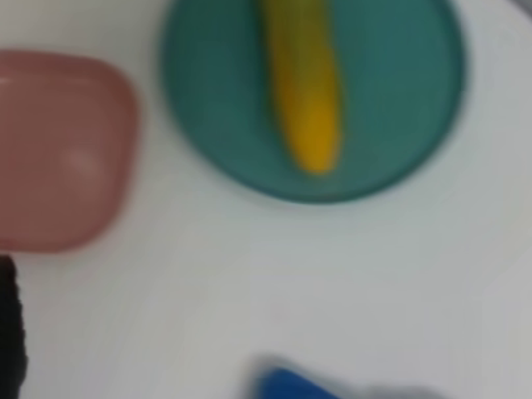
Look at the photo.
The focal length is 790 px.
How far is the corn cob from the end of the gripper fingers? [centimeters] A rough figure will do. Write numbers in words. Forty-three centimetres
